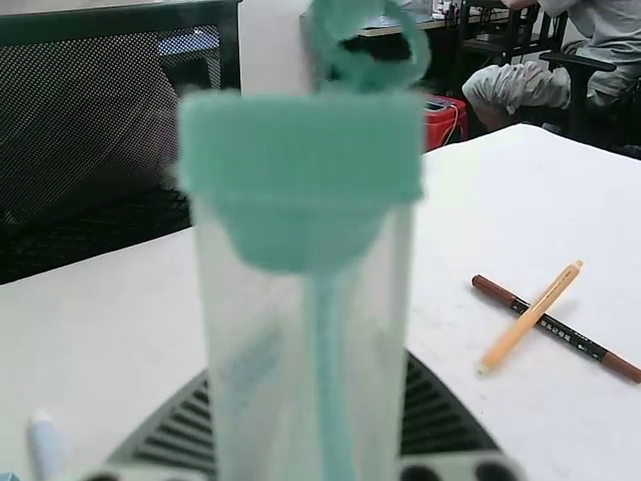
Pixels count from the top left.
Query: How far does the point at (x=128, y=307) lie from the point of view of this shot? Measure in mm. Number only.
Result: 411
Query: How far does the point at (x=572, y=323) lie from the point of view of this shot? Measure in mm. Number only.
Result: 364
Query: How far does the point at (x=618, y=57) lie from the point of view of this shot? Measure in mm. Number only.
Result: 1419
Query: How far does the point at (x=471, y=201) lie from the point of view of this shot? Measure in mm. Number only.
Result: 548
